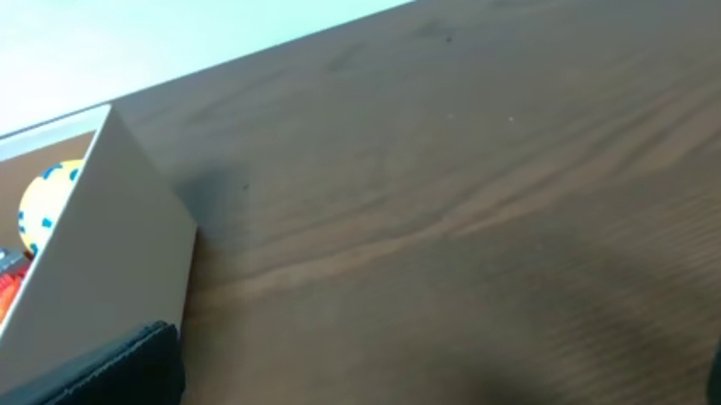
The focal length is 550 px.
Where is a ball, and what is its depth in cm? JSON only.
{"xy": [43, 199], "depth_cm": 28.6}
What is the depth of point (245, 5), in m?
0.548
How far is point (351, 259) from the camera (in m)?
0.320
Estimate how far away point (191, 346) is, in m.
0.299
